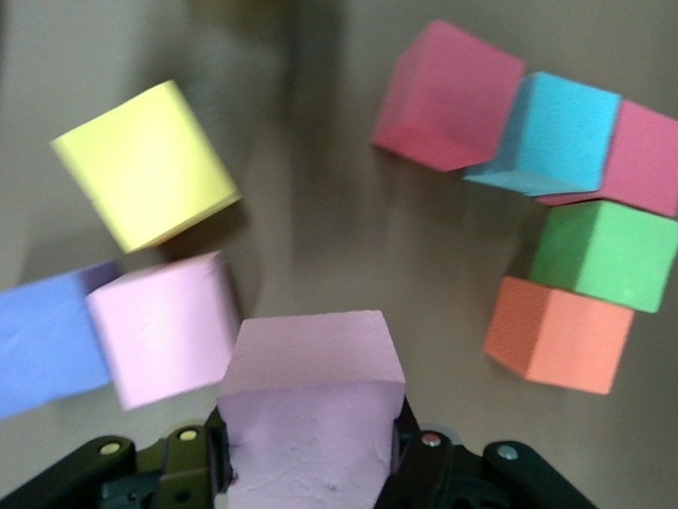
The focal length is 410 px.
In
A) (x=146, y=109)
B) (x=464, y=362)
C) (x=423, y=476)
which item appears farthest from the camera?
(x=464, y=362)

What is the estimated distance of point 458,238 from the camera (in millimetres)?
302

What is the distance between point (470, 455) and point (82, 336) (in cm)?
18.9

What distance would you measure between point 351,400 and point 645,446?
371 millimetres

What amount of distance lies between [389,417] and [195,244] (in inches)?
7.27

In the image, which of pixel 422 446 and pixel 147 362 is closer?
pixel 422 446

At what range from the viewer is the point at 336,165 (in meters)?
0.278

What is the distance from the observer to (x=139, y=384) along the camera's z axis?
0.687ft

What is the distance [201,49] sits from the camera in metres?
0.254

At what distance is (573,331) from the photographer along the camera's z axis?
259mm

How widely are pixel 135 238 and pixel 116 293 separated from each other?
0.029 metres

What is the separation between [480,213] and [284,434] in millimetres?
231

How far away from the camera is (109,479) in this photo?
0.103m

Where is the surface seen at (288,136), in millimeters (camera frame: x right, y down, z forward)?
(-35, -81, 270)

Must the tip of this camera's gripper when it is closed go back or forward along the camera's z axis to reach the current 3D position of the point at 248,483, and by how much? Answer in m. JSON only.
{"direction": "back", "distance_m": 0.035}

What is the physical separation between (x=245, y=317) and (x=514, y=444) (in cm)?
20.1

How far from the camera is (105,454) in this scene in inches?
4.24

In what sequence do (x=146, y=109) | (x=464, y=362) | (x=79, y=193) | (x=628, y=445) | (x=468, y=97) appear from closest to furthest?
(x=146, y=109)
(x=468, y=97)
(x=79, y=193)
(x=464, y=362)
(x=628, y=445)

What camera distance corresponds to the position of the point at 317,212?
0.279 metres

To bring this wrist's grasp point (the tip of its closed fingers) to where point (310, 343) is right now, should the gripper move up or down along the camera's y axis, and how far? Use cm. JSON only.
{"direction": "up", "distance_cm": 3.2}

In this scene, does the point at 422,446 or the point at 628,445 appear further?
the point at 628,445

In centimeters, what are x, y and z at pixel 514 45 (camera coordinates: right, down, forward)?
(12.5, -15.6, 29.6)

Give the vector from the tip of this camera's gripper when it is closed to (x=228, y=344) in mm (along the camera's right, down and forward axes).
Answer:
(-50, -17, 52)

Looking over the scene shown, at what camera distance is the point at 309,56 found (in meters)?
0.268

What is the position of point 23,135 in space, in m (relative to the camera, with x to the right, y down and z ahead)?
(-0.188, -0.073, 0.240)

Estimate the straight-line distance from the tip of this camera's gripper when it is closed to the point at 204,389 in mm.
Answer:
141

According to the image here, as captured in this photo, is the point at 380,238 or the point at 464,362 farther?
the point at 464,362
